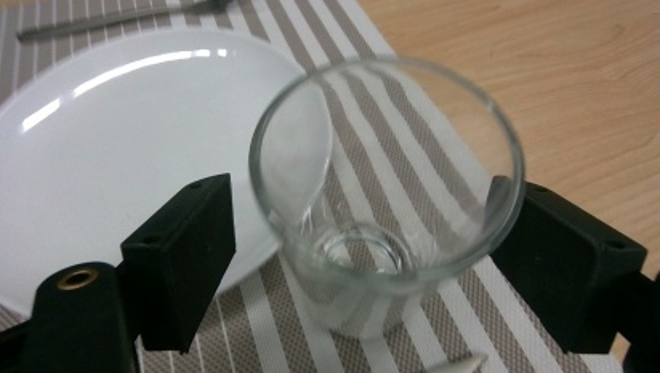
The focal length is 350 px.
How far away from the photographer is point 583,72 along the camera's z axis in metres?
0.250

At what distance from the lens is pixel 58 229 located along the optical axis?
0.600 ft

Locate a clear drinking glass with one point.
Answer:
(386,202)

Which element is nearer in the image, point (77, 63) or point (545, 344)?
point (545, 344)

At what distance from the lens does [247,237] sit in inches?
6.80

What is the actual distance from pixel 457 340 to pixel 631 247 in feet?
0.369

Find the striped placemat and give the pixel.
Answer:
[407, 170]

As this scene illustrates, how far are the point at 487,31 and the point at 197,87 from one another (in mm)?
226

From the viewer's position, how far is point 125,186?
0.652ft

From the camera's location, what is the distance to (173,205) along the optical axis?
0.080m

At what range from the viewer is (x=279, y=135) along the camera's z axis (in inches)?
3.89

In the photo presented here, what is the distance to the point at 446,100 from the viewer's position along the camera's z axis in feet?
0.333

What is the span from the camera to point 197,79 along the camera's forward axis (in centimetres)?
24.1

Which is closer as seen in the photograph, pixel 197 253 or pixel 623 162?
pixel 197 253

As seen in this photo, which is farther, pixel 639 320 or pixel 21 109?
pixel 21 109

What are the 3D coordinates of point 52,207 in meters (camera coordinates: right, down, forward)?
(-0.153, 0.011, 0.190)

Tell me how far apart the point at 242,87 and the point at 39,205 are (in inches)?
5.32

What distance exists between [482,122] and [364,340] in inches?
4.44

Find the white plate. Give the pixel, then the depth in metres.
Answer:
[127, 146], 0.213 metres

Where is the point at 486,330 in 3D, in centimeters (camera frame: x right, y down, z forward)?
(7.3, 6.8, 16.3)
